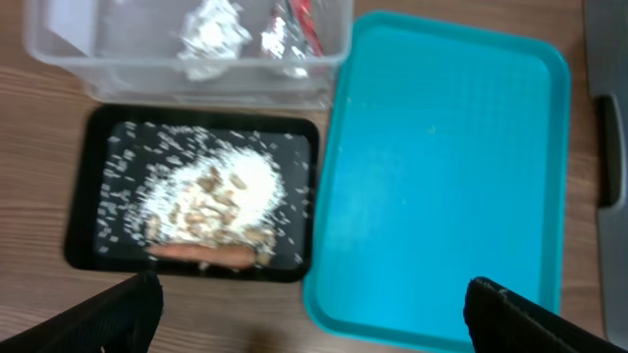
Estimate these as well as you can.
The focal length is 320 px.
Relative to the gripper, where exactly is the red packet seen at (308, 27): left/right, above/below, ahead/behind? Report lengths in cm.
0.9 centimeters left, 6.5 centimeters up, 37.4 centimeters forward
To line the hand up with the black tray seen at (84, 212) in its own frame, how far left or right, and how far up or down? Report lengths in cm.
26.5 centimeters left, 12.3 centimeters down
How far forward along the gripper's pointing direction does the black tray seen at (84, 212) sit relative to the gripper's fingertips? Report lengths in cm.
23.7 centimeters
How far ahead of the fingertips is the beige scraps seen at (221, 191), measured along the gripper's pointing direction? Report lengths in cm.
26.6 centimeters
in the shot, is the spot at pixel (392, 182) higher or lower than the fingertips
higher
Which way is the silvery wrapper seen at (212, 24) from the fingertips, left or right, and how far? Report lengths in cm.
12.4 centimeters left
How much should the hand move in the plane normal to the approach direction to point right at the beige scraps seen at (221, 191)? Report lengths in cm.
11.3 centimeters left, 11.2 centimeters down
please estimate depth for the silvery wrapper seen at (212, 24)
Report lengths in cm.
38.0 centimeters
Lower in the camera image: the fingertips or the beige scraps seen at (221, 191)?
the fingertips
